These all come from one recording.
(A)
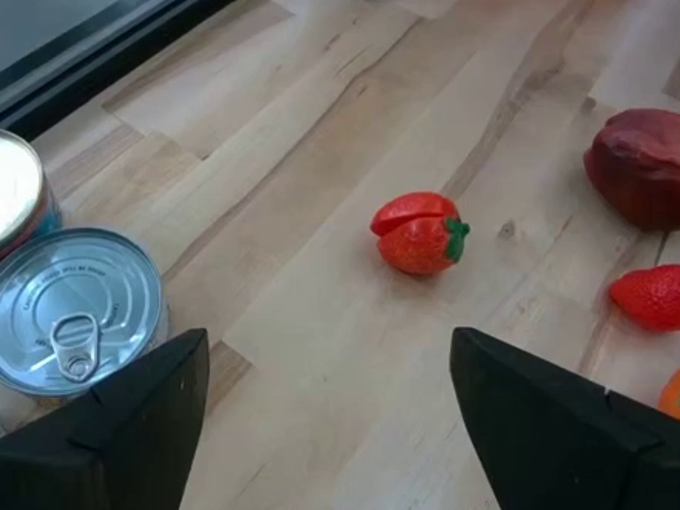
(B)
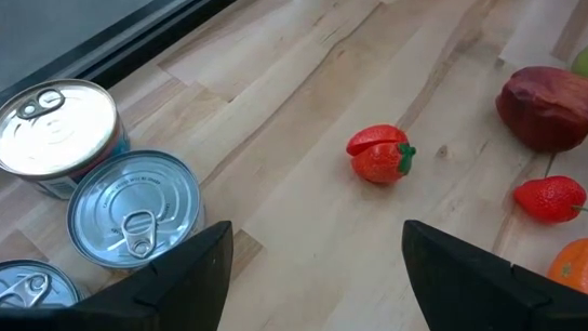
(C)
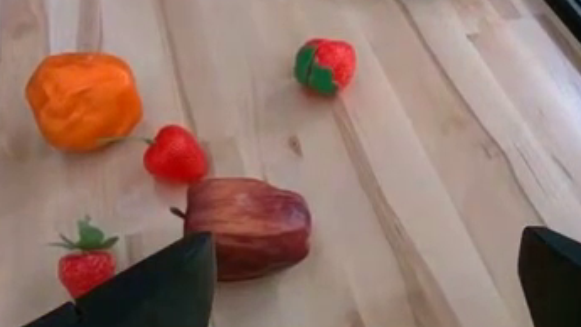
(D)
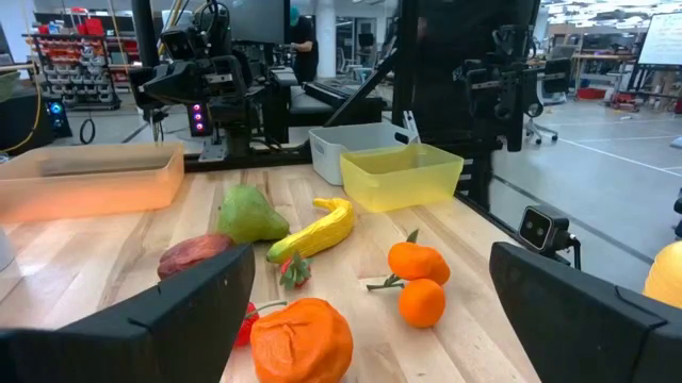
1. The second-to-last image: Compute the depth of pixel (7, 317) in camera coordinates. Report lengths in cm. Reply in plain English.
Pixel (7, 317) appears at a camera distance of 33.7 cm.
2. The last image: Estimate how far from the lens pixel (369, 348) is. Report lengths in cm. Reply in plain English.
The distance between the lens and pixel (369, 348) is 29.6 cm.
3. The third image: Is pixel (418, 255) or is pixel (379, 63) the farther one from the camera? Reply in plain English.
Of pixel (418, 255) and pixel (379, 63), the one with the larger depth is pixel (379, 63).
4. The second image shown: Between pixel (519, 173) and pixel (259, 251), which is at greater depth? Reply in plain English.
As for pixel (519, 173) and pixel (259, 251), the farther away is pixel (519, 173).
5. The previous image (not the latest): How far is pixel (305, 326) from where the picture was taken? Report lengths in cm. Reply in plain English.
Looking through the camera, pixel (305, 326) is about 32.9 cm away.
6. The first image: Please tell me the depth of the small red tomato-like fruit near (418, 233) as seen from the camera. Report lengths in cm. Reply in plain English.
The small red tomato-like fruit near (418, 233) lies at roughly 26.5 cm from the camera.
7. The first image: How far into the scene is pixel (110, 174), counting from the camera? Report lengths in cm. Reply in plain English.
The scene depth at pixel (110, 174) is 29.8 cm.
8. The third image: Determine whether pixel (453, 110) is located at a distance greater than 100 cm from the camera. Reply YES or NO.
NO
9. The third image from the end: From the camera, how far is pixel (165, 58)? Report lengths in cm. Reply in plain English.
The camera's distance to pixel (165, 58) comes out to 34.4 cm.
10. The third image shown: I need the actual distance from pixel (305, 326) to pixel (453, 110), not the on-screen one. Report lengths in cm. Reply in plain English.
Pixel (305, 326) and pixel (453, 110) sit about 21.0 cm from each other.
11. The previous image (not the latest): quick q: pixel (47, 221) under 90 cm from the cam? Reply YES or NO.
YES
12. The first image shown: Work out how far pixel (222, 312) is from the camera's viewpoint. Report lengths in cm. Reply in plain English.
Looking through the camera, pixel (222, 312) is about 26.4 cm away.
